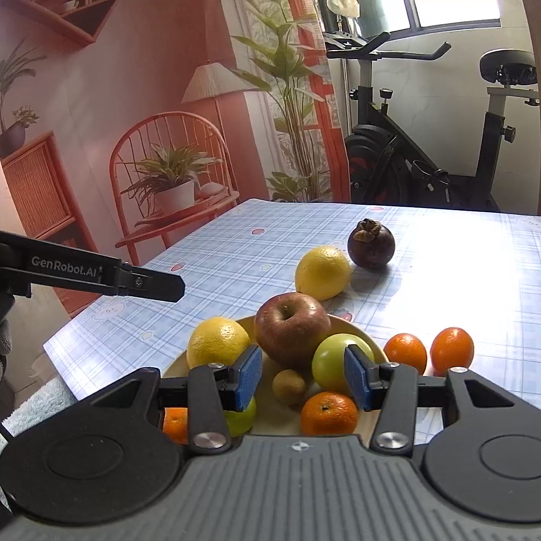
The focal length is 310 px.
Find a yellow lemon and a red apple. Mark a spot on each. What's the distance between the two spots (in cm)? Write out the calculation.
Yellow lemon: pixel (324, 269), depth: about 32.1 cm
Red apple: pixel (292, 323), depth: about 23.4 cm
Offset in the image plane: about 5.3 cm
Depth offset = 32.1 - 23.4 = 8.7 cm
Distance = sqrt(offset in the image plane^2 + depth offset^2) = sqrt(5.3^2 + 8.7^2) = 10.2 cm
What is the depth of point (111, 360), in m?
0.33
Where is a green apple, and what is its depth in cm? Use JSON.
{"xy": [328, 356], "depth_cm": 21.3}
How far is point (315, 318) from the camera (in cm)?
23.8
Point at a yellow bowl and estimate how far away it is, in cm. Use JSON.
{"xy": [276, 419], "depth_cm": 22.0}
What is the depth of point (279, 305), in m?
0.25
